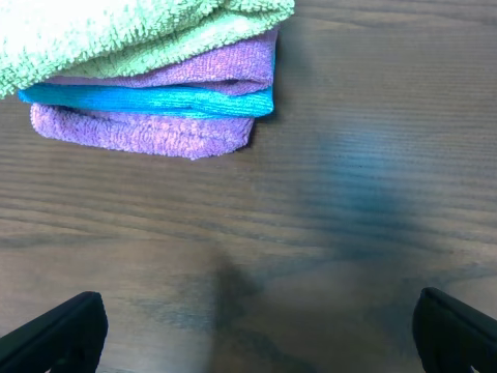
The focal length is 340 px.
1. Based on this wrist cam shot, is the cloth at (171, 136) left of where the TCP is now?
yes
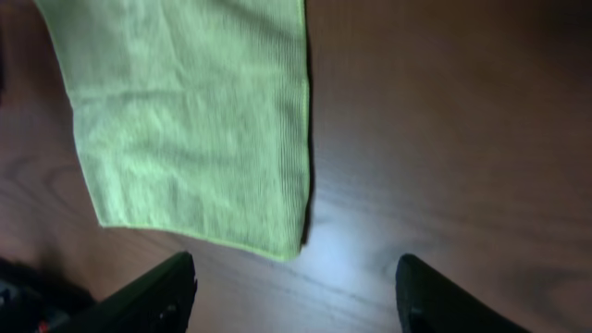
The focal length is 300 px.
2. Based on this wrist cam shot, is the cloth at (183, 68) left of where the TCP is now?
yes
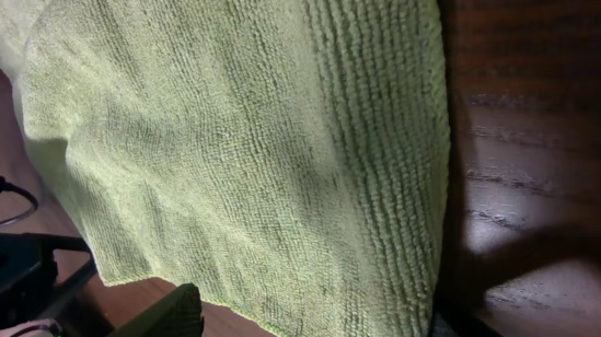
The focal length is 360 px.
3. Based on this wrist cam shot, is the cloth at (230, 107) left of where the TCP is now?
yes
